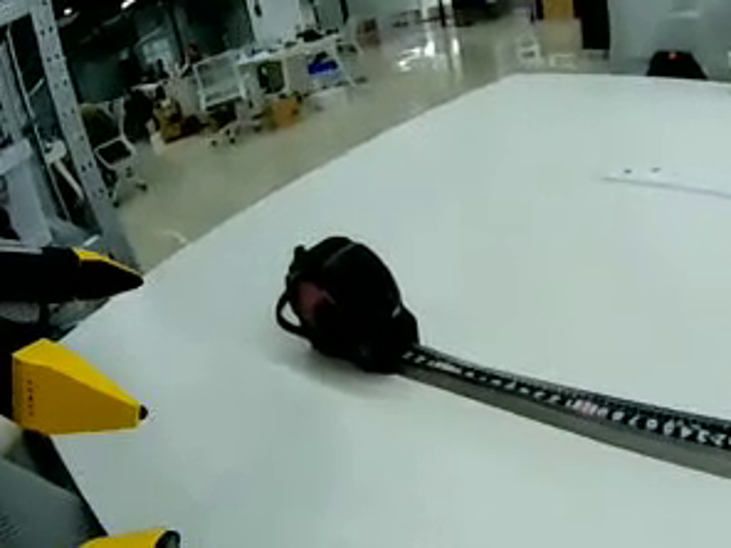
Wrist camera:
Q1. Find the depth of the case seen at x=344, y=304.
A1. 0.345 metres

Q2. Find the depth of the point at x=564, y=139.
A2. 0.680 metres

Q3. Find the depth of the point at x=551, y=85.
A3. 1.013 metres

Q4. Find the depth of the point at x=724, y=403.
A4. 0.242 metres

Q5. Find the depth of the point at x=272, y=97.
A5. 4.647 metres

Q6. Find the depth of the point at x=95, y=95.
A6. 5.081 metres

